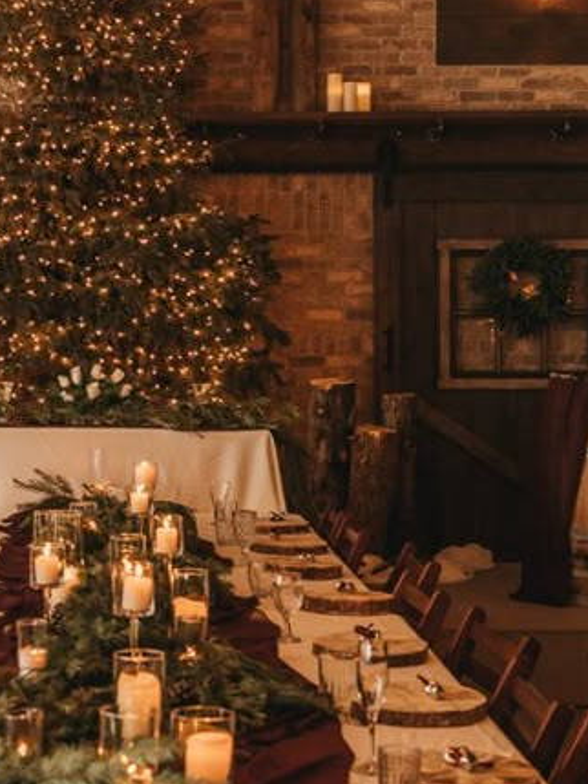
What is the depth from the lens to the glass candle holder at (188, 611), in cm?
351.0
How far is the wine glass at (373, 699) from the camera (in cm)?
323.8
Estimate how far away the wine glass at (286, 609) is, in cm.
443.0
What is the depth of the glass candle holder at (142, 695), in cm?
285.9
